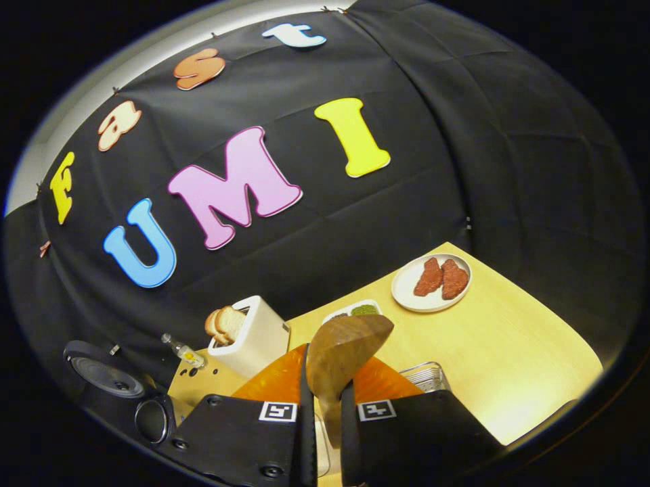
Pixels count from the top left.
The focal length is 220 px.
Q: For this image, determine the depth of pixel (374, 396).
A: 71 millimeters
B: 49 millimeters
A: A: 71 millimeters
Q: Which of these is closer to the viewer: pixel (206, 390) or the wooden spoon at pixel (342, 356)?
A: the wooden spoon at pixel (342, 356)
B: pixel (206, 390)
A: A: the wooden spoon at pixel (342, 356)
Q: what depth is pixel (344, 202) at
A: 1059 millimeters
B: 415 millimeters
C: 663 millimeters
D: 260 millimeters
A: C: 663 millimeters
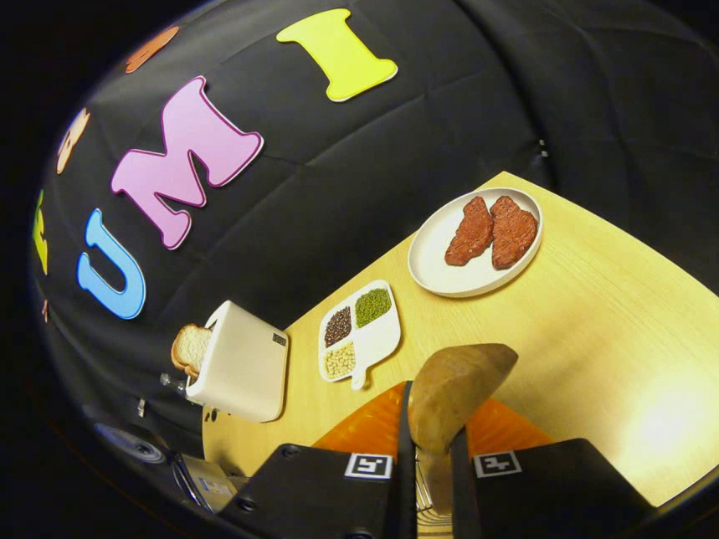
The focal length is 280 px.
Q: For this image, determine the depth of the small divided dish at pixel (359, 332).
A: 229 millimeters
B: 377 millimeters
A: B: 377 millimeters
Q: Which of these is closer to the viewer: pixel (535, 324) or pixel (235, 384)?
A: pixel (535, 324)
B: pixel (235, 384)
A: A: pixel (535, 324)
Q: what depth is the white plate at pixel (440, 260) at
A: 360 millimeters
B: 1130 millimeters
C: 203 millimeters
D: 638 millimeters
A: A: 360 millimeters
